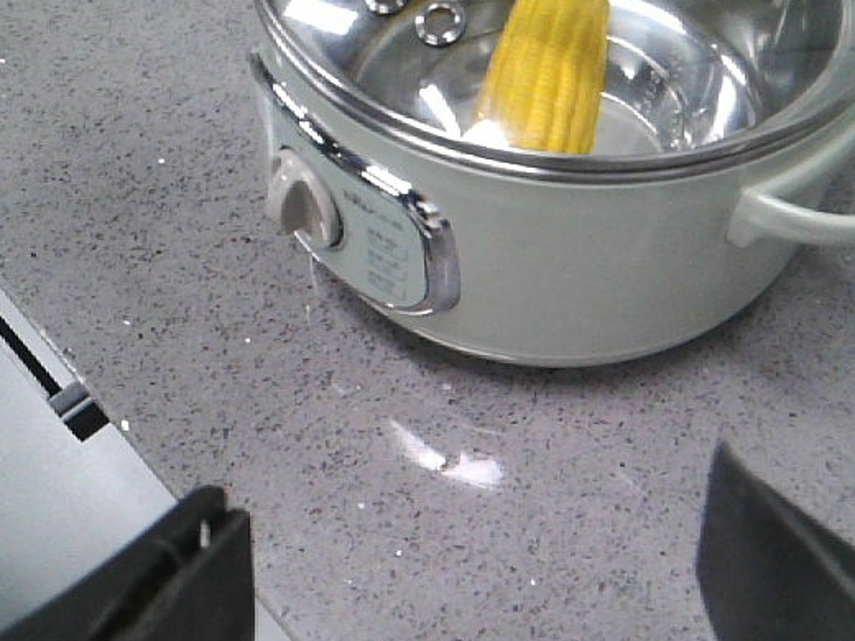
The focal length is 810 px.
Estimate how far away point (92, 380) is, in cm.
35.2
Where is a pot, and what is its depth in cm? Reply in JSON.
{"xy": [510, 253], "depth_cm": 26.6}
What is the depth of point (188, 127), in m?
0.434
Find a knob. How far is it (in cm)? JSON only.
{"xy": [301, 204], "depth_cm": 29.6}
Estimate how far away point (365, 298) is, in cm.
32.1
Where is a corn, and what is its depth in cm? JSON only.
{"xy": [543, 84], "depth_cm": 31.9}
